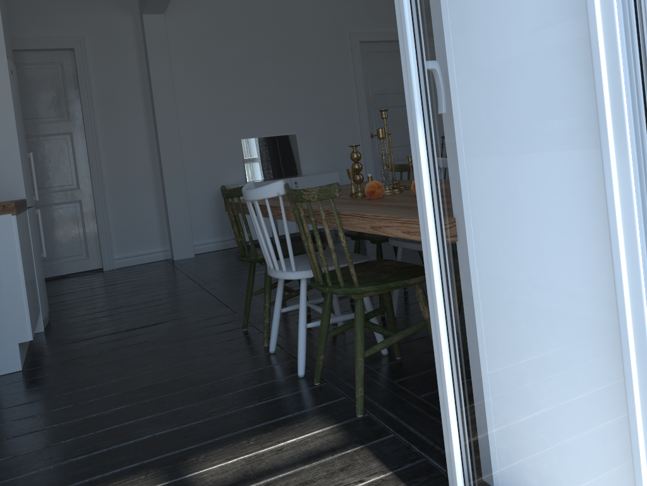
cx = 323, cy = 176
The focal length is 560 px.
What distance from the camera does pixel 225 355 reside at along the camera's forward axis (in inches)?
108

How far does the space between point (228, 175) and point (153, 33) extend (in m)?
1.76

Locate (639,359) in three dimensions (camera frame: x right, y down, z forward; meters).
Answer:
(0.47, 0.27, 0.82)

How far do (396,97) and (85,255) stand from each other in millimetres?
4299

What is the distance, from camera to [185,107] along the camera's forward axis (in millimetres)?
6286

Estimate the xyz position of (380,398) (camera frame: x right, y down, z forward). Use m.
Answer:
(0.21, 0.82, 2.06)

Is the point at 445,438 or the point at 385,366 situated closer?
the point at 445,438

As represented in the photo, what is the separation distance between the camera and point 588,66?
50.4ft

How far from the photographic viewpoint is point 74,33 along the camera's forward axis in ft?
19.1

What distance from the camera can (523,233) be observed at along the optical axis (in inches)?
600

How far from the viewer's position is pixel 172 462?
5.86 feet

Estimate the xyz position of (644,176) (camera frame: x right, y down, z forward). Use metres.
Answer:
(0.47, 0.00, 0.81)

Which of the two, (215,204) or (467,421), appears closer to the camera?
(215,204)

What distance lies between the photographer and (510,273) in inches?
588

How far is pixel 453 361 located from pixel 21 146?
558 cm

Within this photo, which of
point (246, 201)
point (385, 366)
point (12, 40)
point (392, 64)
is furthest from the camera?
point (392, 64)

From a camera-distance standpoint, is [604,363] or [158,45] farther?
[604,363]

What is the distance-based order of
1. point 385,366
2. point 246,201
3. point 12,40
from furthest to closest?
point 12,40
point 246,201
point 385,366

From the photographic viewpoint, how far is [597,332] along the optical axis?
47.7 ft

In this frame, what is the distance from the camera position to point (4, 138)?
357 cm

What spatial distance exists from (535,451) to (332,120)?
35.4 ft

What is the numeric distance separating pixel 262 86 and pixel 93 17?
1971 millimetres

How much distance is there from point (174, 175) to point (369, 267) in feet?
13.6
